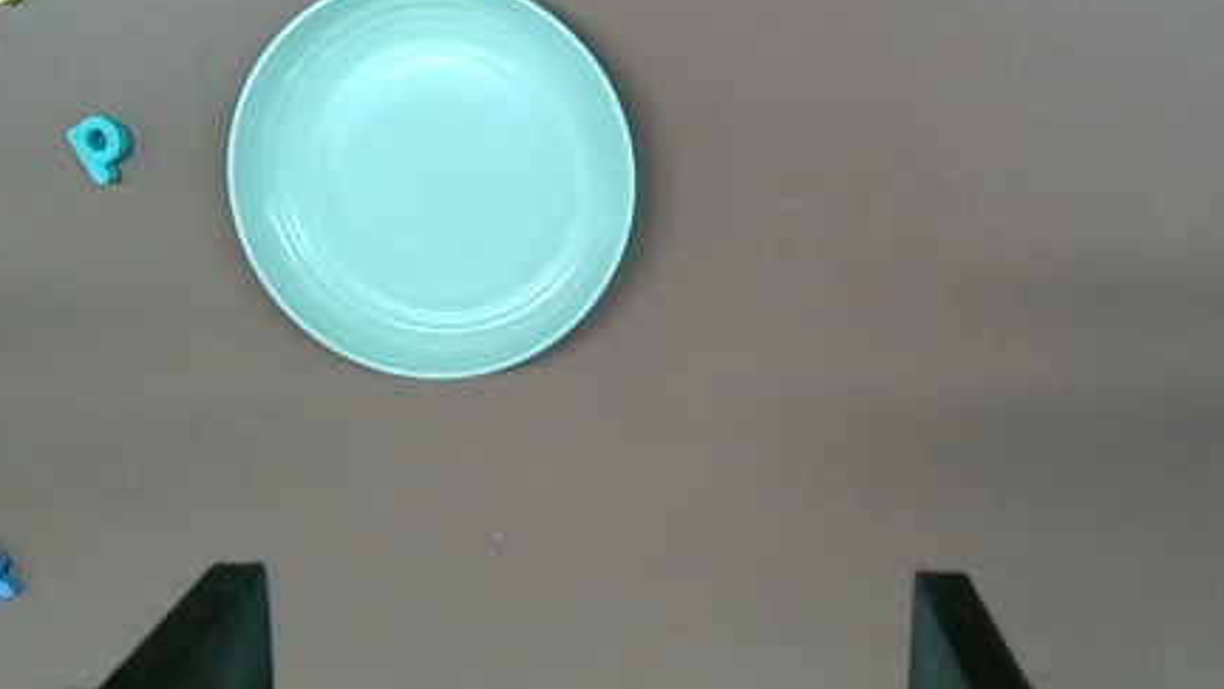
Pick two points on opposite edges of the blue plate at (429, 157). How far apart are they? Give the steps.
True size ≈ 19.8 cm
Edges: (228, 175), (633, 175)
Apparent size = 633 - 228 = 405 px
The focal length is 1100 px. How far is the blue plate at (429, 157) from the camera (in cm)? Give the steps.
Depth = focal length · true size / apparent size = 1100 · 19.8 / 405 = 53.8 cm
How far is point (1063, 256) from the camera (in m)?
0.55
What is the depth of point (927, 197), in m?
0.55
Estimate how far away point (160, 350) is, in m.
0.57
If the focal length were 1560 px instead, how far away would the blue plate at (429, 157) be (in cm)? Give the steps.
Depth = focal length · true size / apparent size = 1560 · 19.8 / 405 = 76.3 cm
